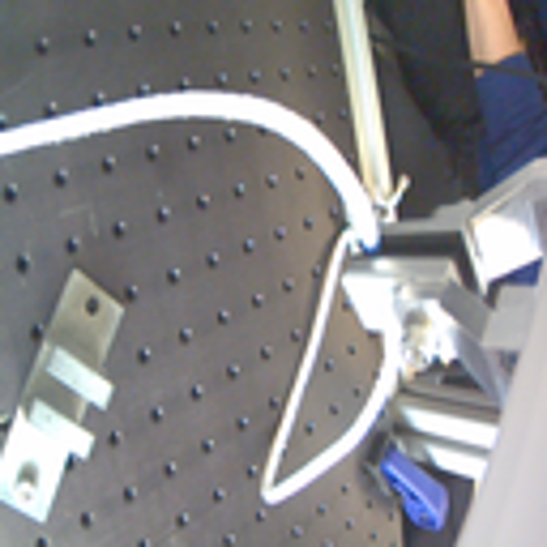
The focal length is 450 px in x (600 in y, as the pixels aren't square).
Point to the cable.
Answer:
(194, 117)

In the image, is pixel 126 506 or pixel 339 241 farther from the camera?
pixel 339 241

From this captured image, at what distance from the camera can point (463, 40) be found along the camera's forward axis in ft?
2.101

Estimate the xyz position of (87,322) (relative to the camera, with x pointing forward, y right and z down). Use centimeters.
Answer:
(19.8, -8.5, 1.8)

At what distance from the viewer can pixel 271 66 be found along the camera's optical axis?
270mm

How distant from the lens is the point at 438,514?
12.84 inches

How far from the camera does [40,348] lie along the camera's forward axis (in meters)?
0.185

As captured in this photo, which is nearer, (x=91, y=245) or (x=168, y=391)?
(x=91, y=245)

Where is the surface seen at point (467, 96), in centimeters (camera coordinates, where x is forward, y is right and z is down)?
(69.1, 33.6, -22.4)

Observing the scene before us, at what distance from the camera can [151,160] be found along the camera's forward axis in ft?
0.728

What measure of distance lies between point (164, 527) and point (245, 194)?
5.82 inches

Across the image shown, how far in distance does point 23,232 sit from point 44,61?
0.201 feet

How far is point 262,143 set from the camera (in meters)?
0.266

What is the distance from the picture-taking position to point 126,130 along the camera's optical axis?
21.2cm

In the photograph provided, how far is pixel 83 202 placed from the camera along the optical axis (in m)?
0.199

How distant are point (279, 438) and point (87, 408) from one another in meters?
0.121

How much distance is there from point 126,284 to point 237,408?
8.5 cm

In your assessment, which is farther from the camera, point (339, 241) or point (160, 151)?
point (339, 241)
